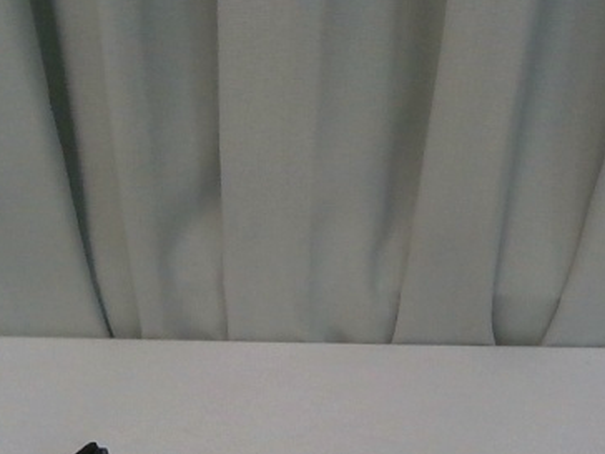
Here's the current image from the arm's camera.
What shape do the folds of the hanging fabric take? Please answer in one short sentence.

The folds form long, roughly vertical pleats.

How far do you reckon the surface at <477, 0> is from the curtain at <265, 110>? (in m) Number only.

0.150

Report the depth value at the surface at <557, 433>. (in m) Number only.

0.480

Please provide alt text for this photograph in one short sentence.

A pale, plain surface lies in front of a pleated grey-green curtain, with a small black object at the bottom edge.

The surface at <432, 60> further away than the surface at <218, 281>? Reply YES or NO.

NO

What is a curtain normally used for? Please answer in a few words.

Blocking light and providing privacy.

